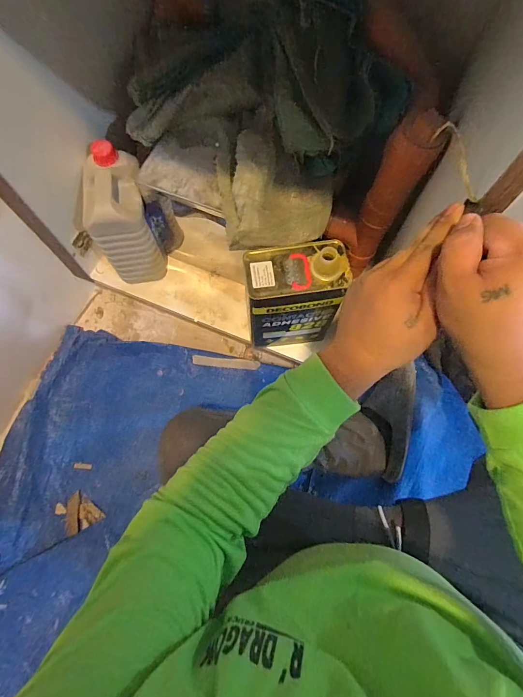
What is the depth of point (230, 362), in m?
0.857
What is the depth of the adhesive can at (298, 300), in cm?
64.7
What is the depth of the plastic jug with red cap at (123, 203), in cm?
72.8
